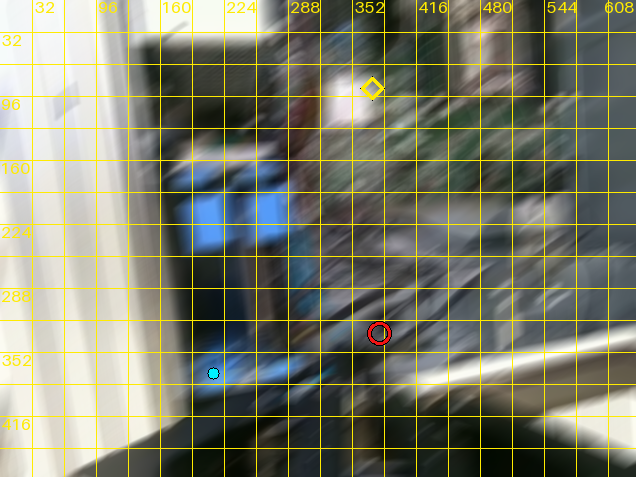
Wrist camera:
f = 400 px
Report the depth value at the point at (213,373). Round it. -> 20 cm.
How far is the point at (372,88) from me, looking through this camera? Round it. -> 35 cm.
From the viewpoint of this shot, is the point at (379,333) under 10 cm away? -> No.
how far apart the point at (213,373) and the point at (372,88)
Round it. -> 28 cm.
